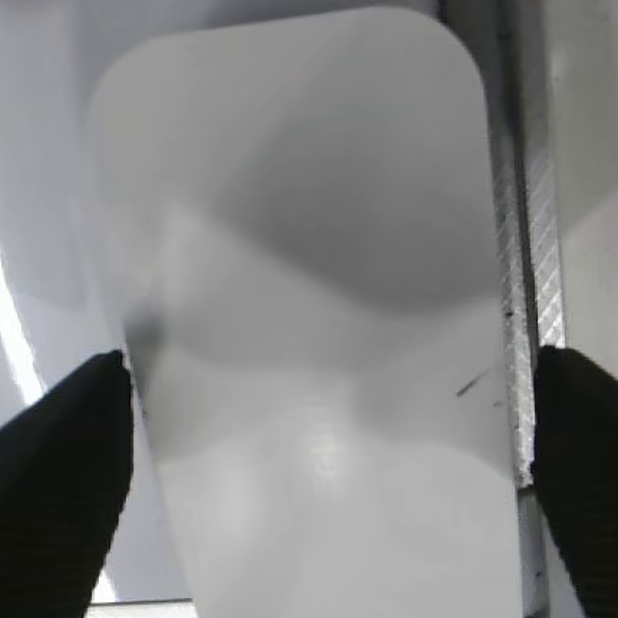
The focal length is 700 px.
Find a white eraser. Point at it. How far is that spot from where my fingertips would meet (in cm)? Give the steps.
Where the fingertips would meet: pixel (329, 395), depth ≈ 12.1 cm
White eraser: pixel (306, 217), depth ≈ 10.8 cm
Ahead = object depth - fingertip depth = 10.8 - 12.1 = -1.3 cm
Right of the fingertips ≈ -0.3 cm
Down from the fingertips ≈ -3.0 cm
Total distance = √(ahead² + right² + down²) = √((-1.3)² + (-0.3)² + (-3.0)²) = 3.3 cm
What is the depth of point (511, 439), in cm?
11.4
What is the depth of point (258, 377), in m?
0.11
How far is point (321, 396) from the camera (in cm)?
11.3
